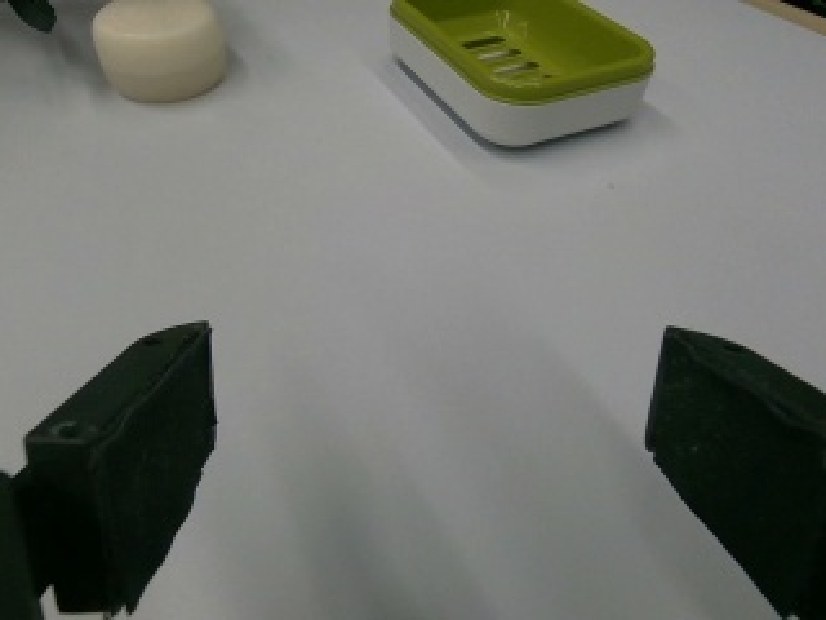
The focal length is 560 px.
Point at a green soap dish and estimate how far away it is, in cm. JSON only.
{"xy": [520, 83], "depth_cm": 24.1}
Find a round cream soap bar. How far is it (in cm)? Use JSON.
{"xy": [158, 37], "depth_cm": 27.6}
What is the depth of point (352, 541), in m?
0.15
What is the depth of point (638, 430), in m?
0.17
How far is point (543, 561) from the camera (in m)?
0.15
